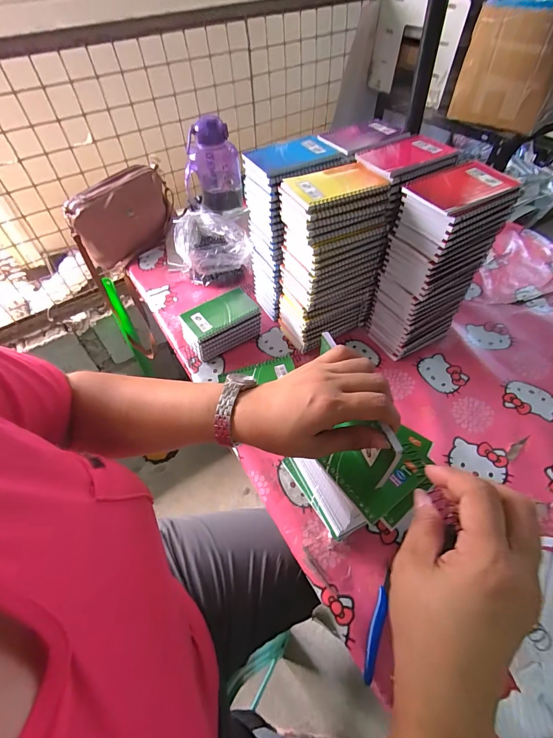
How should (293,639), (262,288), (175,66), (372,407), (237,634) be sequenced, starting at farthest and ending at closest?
(293,639)
(175,66)
(262,288)
(237,634)
(372,407)

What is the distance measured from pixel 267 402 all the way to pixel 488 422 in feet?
1.47

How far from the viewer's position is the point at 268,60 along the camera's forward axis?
2.924ft

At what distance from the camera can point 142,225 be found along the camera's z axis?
837mm

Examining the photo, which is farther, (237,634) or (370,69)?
(370,69)

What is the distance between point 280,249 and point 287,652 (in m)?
1.05

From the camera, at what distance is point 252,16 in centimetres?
82.4

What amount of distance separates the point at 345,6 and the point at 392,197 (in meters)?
0.86

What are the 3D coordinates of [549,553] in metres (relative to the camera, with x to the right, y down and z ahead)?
(0.298, 0.201, 0.372)

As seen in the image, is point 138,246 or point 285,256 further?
point 138,246

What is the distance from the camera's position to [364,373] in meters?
0.27

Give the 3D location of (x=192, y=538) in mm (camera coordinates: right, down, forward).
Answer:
(-115, 232, 467)

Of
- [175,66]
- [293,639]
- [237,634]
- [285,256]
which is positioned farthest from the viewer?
[293,639]

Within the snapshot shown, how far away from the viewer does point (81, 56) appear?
67.9 centimetres

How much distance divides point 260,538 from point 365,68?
4.266ft

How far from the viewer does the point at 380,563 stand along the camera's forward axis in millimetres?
436

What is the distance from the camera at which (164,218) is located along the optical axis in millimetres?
860

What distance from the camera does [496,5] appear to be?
0.72 m

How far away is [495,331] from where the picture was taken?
66.6 cm

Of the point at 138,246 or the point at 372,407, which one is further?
the point at 138,246

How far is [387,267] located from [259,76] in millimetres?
748

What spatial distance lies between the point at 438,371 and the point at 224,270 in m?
0.48

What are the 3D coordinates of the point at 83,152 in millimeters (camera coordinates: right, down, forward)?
(-448, -502, 789)
